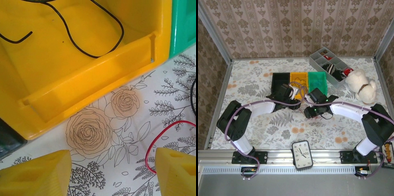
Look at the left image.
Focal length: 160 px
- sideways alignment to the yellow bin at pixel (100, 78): 0.8 centimeters left
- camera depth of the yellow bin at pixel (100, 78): 10.6 centimeters
